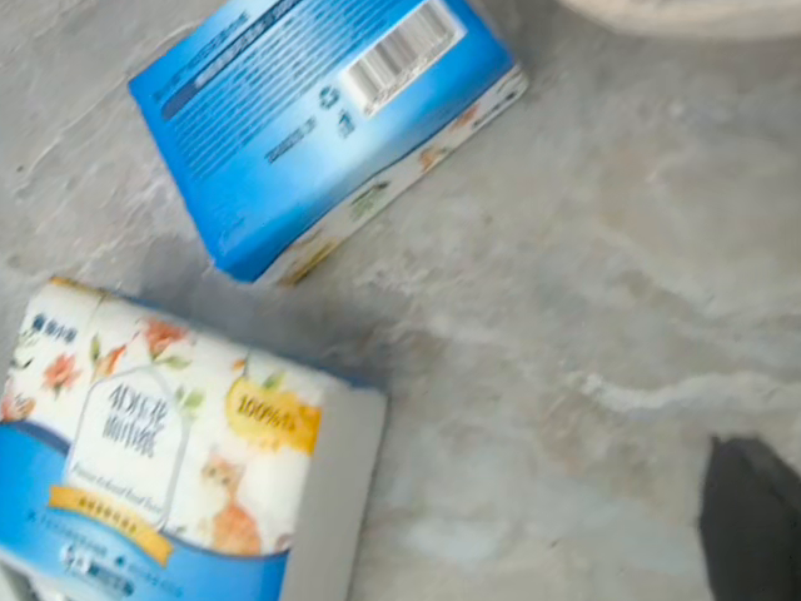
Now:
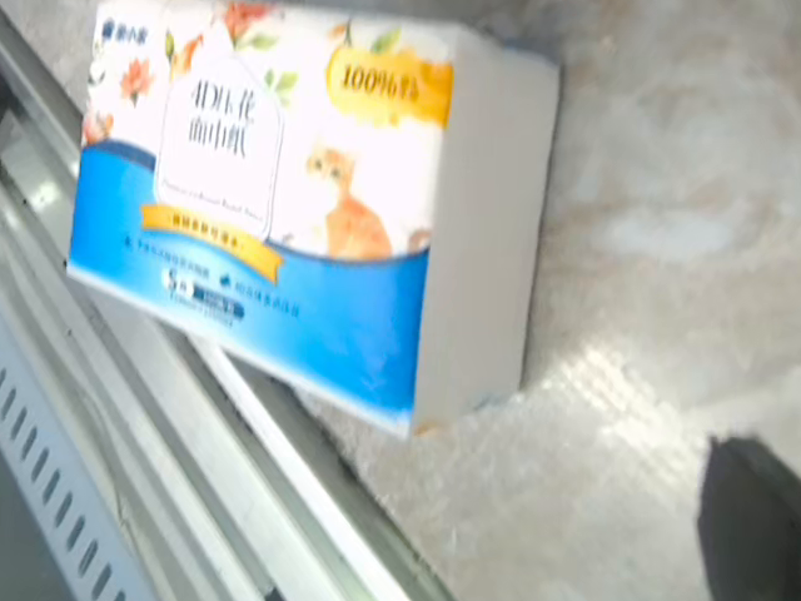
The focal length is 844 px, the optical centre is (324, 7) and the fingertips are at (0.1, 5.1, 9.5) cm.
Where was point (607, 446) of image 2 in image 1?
out of view
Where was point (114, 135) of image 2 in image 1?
[32, 418]
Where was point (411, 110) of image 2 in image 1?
[288, 439]
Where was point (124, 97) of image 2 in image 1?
[47, 385]
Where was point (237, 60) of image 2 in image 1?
[153, 373]
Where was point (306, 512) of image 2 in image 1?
out of view
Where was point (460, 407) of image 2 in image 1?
out of view
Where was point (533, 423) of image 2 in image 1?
out of view
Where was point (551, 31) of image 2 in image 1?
[383, 365]
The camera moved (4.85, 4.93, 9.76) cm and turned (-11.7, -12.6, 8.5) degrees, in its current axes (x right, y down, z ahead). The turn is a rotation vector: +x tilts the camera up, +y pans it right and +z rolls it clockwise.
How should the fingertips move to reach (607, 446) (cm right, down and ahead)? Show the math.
Match in image 1: out of view, so can't triangulate
Estimated depth ≈ 23.3 cm
Right of the camera ≈ 7.9 cm
Down from the camera ≈ 11.3 cm
Offset = (right, down, depth) - fingertips = (7.9, 11.3, 23.3) - (0.1, 5.1, 9.5) = (7.8, 6.2, 13.8) cm
If I closed now, would that point be between the fingertips? no
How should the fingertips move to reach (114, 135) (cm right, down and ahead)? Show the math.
Match in image 1: (32, 418)
Lens distortion: small
Without the rotation = (32, 418) rotated by (11.7, 12.6, -8.5) degrees = (285, 230)
Shift in x = 285 - 114 = 171 px
Pixels from centre = 285 - 324 = -39 px
Depth = (focal length * move right - pixels from centre * move ahead) / shift = (844 * 4.85 - (-39) * 9.76) / 171 = (4093.4 - (-380.64)) / 171 = 4474.04 / 171 = 26.2 cm
Right of the camera ≈ -6.5 cm
Down from the camera ≈ 3.7 cm
Offset = (right, down, depth) - fingertips = (-6.5, 3.7, 26.2) - (0.1, 5.1, 9.5) = (-6.6, -1.4, 16.7) cm
If I closed now, would that point be between the fingertips? no
